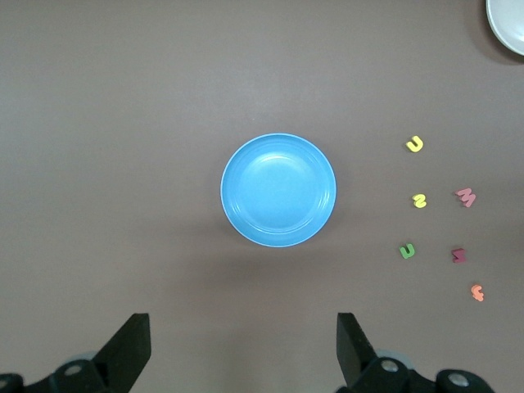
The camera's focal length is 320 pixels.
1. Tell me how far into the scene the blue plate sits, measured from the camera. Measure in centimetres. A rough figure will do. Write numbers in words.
fifty-six centimetres
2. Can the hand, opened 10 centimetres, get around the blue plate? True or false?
false
